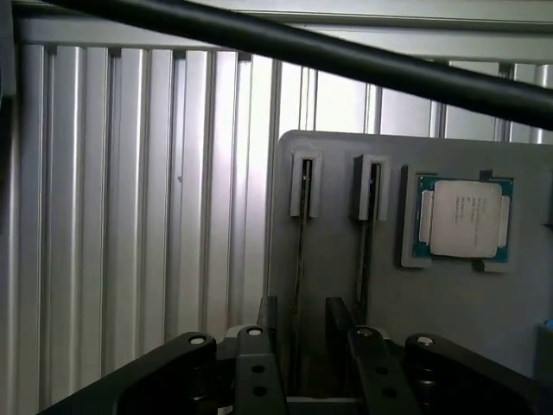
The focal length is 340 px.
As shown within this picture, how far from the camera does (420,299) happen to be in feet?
0.664

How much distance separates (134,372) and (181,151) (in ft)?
0.499

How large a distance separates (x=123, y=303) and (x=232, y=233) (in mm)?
84

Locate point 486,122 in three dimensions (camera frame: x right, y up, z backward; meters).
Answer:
(0.129, 0.054, -0.206)

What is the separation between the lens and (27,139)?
21.3 centimetres

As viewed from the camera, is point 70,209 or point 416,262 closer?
point 416,262

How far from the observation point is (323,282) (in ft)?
0.663

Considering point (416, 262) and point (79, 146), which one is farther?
point (79, 146)

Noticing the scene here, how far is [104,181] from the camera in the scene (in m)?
0.213

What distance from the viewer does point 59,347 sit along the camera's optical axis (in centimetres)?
21.8

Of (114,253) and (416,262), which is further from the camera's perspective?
(114,253)

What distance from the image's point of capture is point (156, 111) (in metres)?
0.212

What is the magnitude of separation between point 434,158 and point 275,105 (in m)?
0.100

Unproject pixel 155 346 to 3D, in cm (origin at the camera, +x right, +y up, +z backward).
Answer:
(-7.7, -8.6, -21.6)

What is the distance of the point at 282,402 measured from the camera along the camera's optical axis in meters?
0.072

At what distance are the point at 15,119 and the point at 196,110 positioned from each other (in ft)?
0.374

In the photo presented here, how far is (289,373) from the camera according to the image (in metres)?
0.202
